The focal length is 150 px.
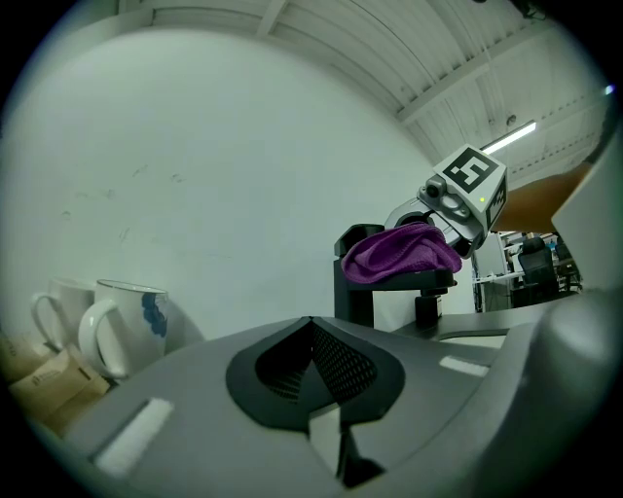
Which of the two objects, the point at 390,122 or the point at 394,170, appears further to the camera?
the point at 390,122

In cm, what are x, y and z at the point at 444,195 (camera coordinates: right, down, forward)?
(16.6, -6.6, 14.1)

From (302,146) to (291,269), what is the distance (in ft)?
0.937

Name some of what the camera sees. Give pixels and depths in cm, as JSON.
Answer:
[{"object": "black faucet", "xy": [352, 287], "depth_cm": 17.7}]

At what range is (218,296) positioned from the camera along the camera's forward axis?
0.547 feet

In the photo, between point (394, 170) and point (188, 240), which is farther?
point (394, 170)

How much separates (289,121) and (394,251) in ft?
1.321

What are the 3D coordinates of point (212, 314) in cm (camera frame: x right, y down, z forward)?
(-12.6, 8.6, 15.7)

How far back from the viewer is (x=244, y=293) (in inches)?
7.27

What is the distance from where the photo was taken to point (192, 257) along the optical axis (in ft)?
0.526

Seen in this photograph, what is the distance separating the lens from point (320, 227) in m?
0.275

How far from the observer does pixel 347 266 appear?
0.159m

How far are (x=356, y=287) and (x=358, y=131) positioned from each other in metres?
0.620

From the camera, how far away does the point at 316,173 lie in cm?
30.5

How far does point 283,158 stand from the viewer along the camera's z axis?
0.272 m

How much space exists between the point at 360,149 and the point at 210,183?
478 mm

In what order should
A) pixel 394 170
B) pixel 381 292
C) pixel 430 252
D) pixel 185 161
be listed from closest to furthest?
pixel 430 252, pixel 185 161, pixel 381 292, pixel 394 170

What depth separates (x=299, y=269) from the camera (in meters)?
0.233
